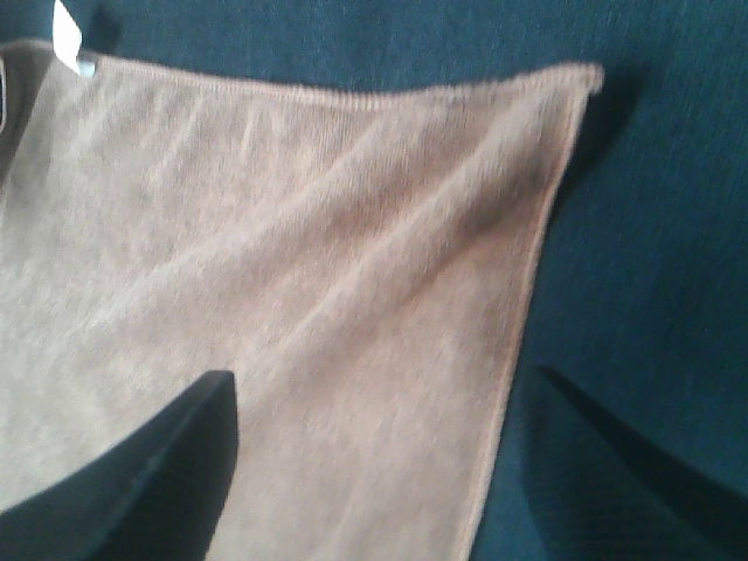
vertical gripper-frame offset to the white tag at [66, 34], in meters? Measured in the wrist cam image, the white tag at [66, 34]'s vertical distance from the end effector's aim line is 0.072 meters up.
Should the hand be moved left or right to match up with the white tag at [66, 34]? From the hand's current position, the white tag at [66, 34] is to the left.
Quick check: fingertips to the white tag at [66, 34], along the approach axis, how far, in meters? Along where the gripper points, the separation between its tips and the white tag at [66, 34] is 0.223 meters.
